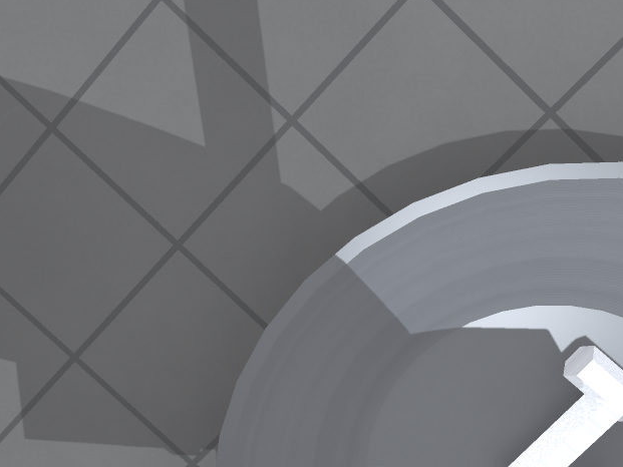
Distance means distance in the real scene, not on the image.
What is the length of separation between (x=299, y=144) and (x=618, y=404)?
90 millimetres

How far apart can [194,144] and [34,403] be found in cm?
7.9

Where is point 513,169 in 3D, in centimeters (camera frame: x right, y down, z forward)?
(4.5, -1.4, 14.2)

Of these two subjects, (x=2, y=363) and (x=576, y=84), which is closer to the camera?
(x=576, y=84)

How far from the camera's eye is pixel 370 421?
151 mm

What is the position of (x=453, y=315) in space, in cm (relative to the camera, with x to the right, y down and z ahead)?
(3.2, 1.8, 14.3)

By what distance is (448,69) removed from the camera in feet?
0.458

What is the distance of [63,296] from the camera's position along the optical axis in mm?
157

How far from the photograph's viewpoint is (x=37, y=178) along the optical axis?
0.152 metres

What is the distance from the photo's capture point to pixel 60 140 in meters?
0.150

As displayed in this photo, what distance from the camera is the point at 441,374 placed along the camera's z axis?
14.8 centimetres

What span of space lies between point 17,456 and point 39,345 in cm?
3.2

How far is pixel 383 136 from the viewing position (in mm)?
143

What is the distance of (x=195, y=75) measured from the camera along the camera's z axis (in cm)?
14.5

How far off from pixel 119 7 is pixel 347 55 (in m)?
0.053

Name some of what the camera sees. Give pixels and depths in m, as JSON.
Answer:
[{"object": "hex key", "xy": [582, 417], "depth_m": 0.139}]
